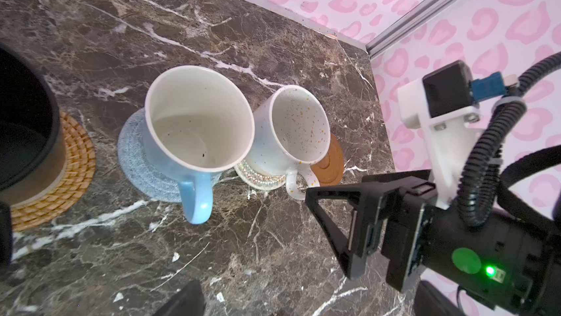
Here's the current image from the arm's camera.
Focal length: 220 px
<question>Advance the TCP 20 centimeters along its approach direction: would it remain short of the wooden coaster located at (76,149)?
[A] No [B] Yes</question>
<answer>[A]</answer>
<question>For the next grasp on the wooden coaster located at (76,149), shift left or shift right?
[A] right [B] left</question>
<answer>[B]</answer>
